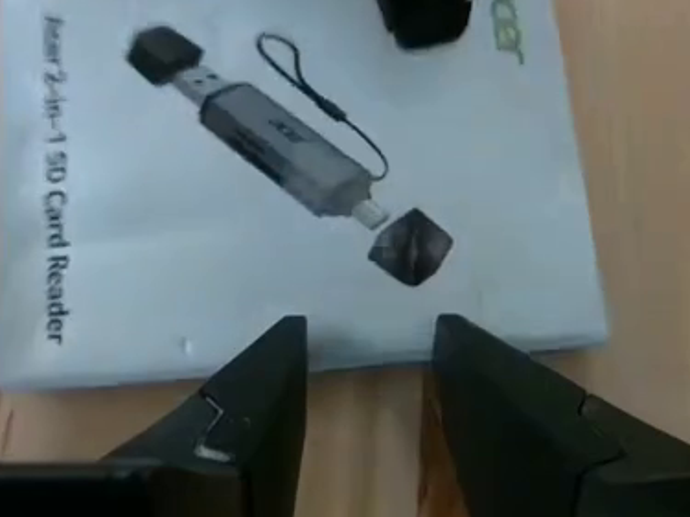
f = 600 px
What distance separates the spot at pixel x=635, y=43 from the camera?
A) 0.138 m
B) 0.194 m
A
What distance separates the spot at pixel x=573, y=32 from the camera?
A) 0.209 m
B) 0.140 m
B
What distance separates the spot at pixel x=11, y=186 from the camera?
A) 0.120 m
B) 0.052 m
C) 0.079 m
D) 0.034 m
A
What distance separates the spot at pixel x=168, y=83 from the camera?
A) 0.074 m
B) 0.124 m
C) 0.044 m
B
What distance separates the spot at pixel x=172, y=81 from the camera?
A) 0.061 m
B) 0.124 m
B
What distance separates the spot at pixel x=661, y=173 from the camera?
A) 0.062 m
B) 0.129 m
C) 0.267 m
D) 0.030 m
B
